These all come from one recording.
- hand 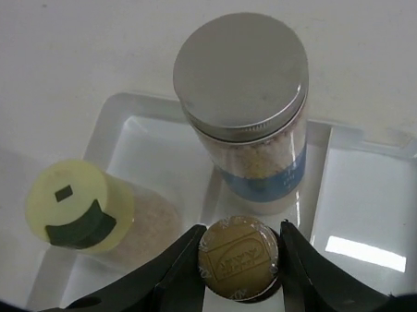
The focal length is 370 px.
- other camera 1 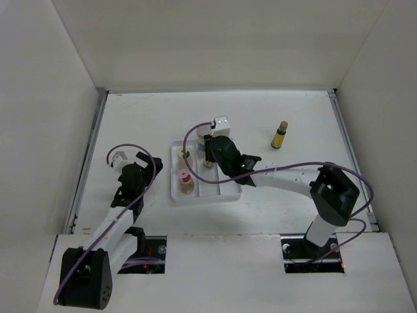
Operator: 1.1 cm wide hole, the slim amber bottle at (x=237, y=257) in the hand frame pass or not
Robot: nope
